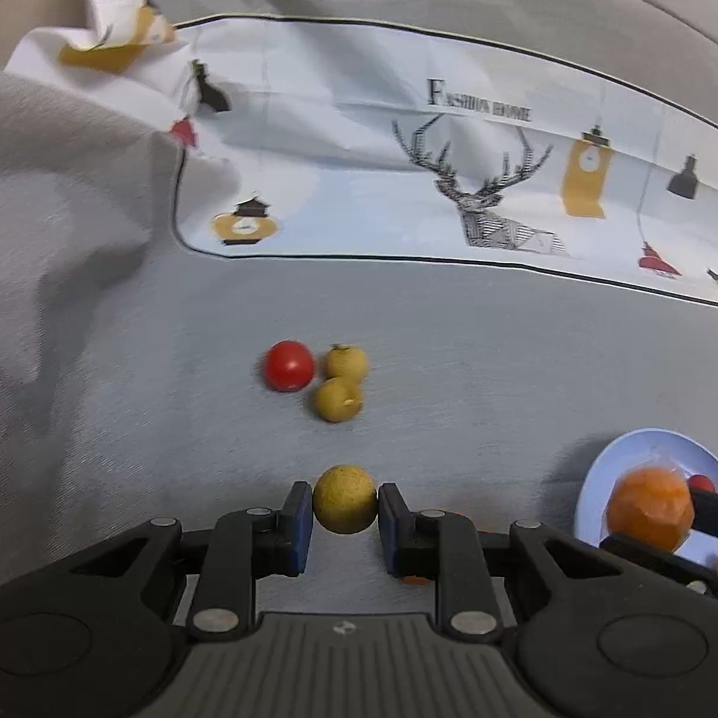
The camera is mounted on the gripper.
teleop here, will the tomato at pixel (287, 366) fit between the pads at 2.1 centimetres open? no
Give the depth of the tomato at pixel (287, 366) relative to the camera. Roughly is fine. Say it as you would aloud. twenty-six centimetres
What's the depth to the yellow-green fruit at pixel (344, 499)? Roughly is fine. Say it as you would aloud. fourteen centimetres
